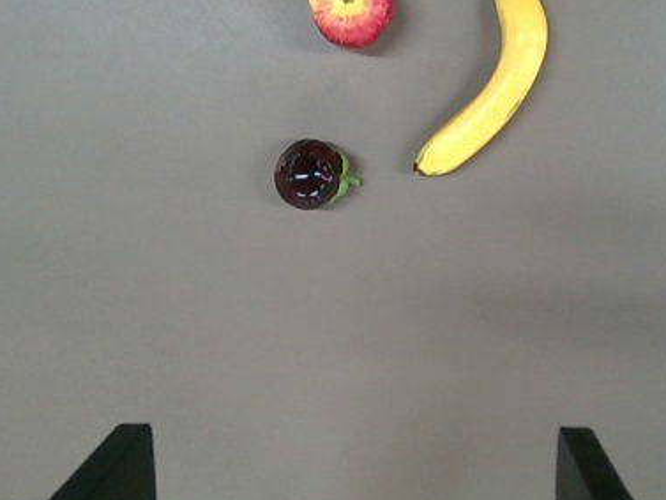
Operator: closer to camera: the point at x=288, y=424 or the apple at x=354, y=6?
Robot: the apple at x=354, y=6
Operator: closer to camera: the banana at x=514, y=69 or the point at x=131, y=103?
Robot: the banana at x=514, y=69
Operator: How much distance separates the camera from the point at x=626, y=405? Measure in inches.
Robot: 25.5in
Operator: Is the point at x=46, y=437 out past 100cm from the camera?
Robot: no
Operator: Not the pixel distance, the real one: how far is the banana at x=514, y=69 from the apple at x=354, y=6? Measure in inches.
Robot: 5.7in
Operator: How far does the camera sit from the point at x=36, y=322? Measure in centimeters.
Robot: 70.4cm
